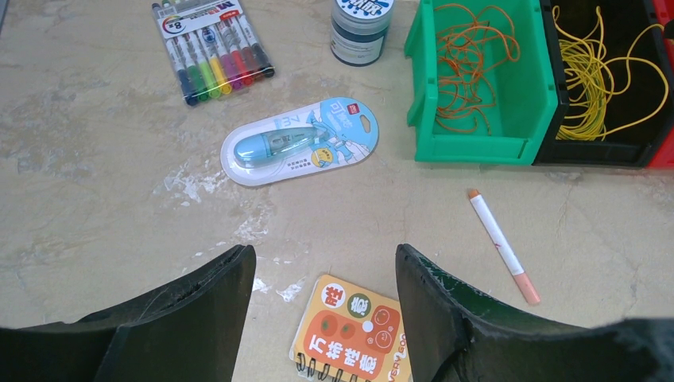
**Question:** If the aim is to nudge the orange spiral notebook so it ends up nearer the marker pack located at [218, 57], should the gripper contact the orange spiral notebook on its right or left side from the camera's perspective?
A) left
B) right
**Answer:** B)

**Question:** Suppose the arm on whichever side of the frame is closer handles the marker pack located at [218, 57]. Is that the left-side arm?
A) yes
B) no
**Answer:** A)

